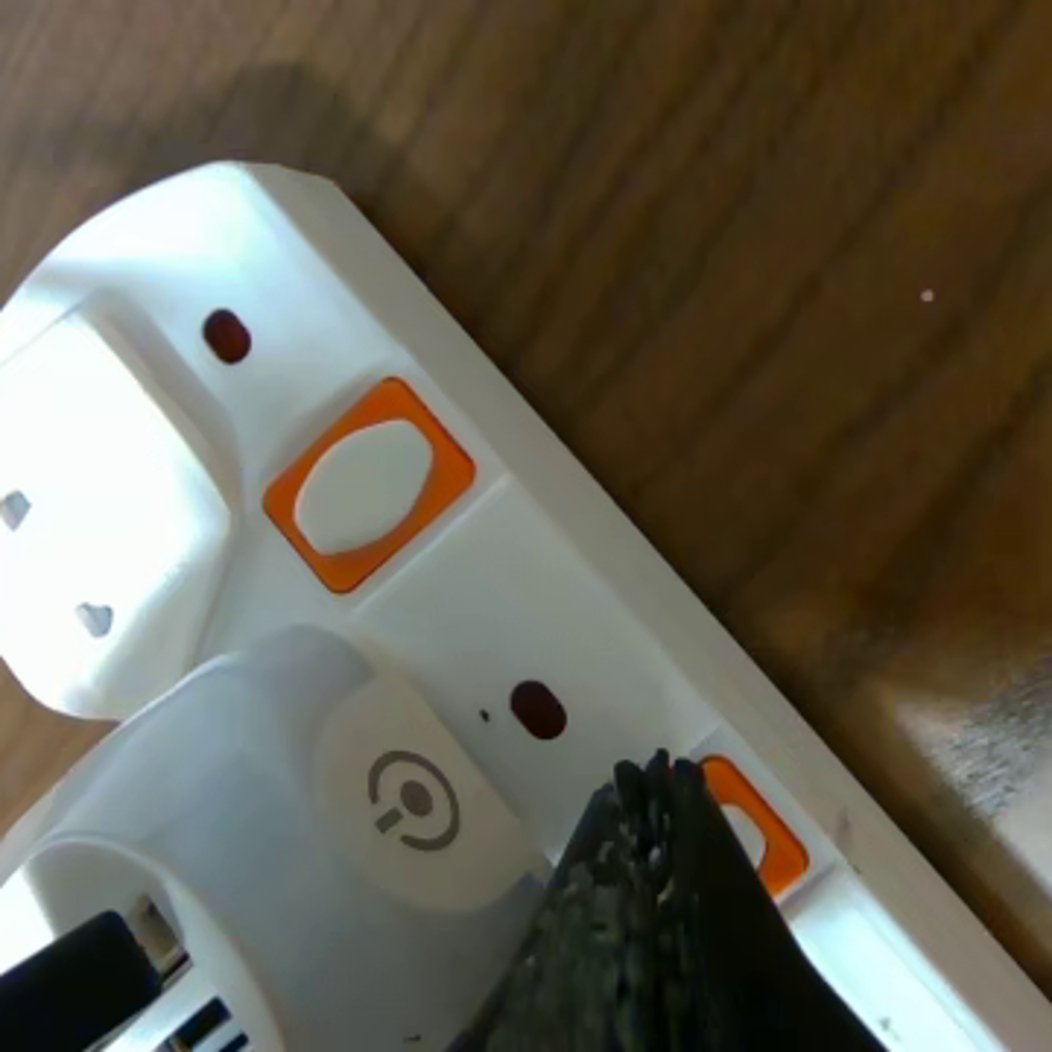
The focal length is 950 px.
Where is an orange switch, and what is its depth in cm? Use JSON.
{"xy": [784, 857], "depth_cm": 9.9}
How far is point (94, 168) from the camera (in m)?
0.14
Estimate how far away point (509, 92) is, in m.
0.11
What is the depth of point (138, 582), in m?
0.11
